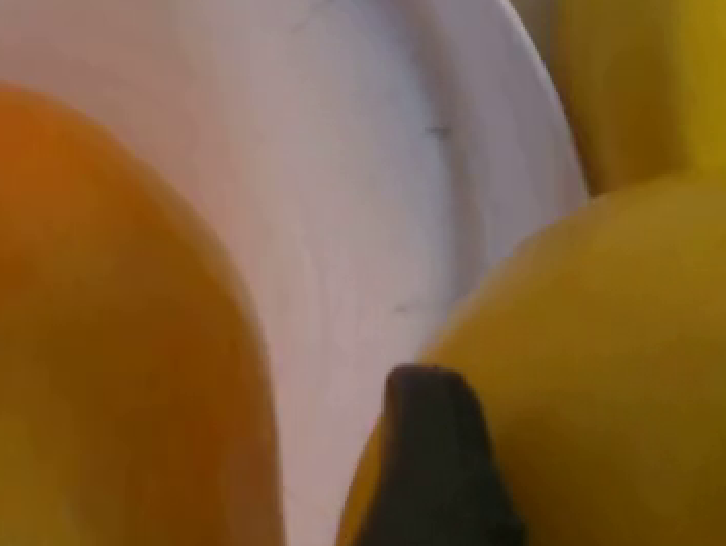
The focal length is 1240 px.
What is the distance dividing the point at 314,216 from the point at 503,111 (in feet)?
0.117

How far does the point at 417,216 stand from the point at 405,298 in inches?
0.57

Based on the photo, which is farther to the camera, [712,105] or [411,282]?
[411,282]

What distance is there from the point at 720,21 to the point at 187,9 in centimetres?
8.1

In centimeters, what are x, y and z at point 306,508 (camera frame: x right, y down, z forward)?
(-1.0, 4.1, 22.1)

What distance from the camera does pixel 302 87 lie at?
0.667ft

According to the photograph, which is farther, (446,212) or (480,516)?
(446,212)

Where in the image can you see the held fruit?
[714,397]

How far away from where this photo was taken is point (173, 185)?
7.98 inches

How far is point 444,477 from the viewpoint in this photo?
91 millimetres

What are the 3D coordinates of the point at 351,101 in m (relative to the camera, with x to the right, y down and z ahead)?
(-0.002, -0.028, 0.205)

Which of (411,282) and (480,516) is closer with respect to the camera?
(480,516)

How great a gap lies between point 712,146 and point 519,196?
0.034 metres

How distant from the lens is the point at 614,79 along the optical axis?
18.6cm

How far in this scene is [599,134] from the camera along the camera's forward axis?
19.1 centimetres

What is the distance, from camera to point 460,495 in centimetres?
8.9

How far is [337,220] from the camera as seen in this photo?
0.687 ft

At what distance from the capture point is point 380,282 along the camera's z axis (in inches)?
8.39
